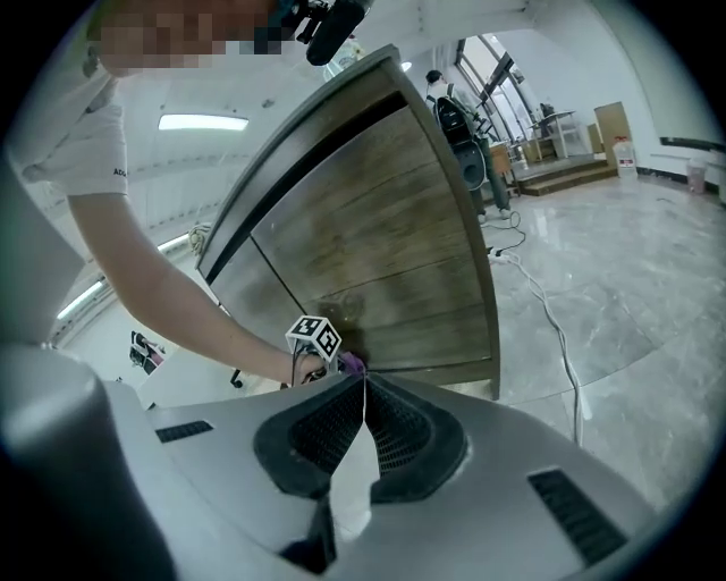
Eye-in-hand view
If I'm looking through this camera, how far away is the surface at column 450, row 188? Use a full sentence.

In camera coordinates, the surface at column 450, row 188 has a depth of 181 millimetres.

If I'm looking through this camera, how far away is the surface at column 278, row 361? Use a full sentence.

In camera coordinates, the surface at column 278, row 361 has a depth of 264 millimetres.

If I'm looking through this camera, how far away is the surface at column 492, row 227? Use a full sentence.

In camera coordinates, the surface at column 492, row 227 has a depth of 1301 millimetres.

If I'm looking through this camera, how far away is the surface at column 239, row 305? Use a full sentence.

In camera coordinates, the surface at column 239, row 305 has a depth of 477 millimetres.

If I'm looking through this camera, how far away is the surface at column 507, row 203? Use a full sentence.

In camera coordinates, the surface at column 507, row 203 has a depth of 1223 millimetres.

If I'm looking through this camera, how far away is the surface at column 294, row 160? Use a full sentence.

In camera coordinates, the surface at column 294, row 160 has a depth of 211 millimetres.

